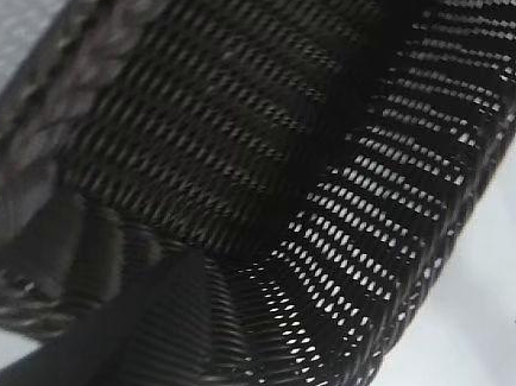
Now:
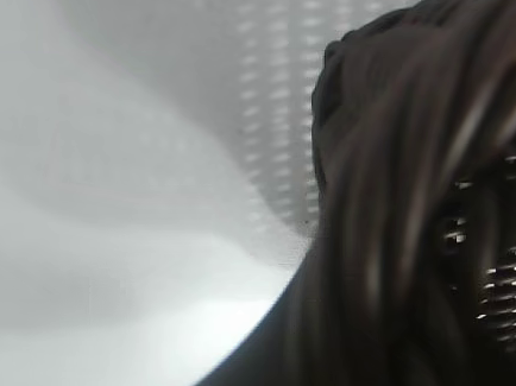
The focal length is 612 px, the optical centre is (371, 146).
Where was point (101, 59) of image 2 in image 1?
out of view
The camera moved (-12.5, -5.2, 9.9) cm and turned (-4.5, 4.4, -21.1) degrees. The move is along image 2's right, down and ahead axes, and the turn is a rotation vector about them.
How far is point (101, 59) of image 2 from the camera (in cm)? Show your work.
In image 1: out of view, so can't triangulate
Depth ≈ 16.8 cm
